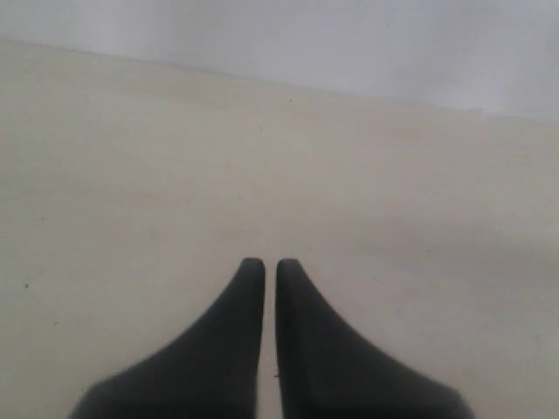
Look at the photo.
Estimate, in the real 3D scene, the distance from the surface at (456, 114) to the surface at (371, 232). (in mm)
349 millimeters
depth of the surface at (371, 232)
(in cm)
41.1 centimeters
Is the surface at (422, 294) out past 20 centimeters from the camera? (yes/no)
yes
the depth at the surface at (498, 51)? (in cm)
59.4 centimeters
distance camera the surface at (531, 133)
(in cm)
64.7 centimeters
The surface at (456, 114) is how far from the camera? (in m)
0.663 meters
